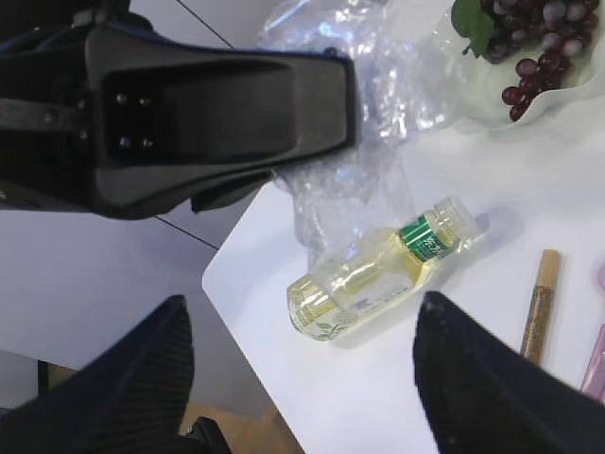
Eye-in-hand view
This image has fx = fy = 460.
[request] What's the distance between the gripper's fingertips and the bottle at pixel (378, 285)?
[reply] The gap is 13.3 inches.
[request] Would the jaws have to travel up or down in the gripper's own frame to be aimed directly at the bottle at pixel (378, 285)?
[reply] It's down in the gripper's frame.
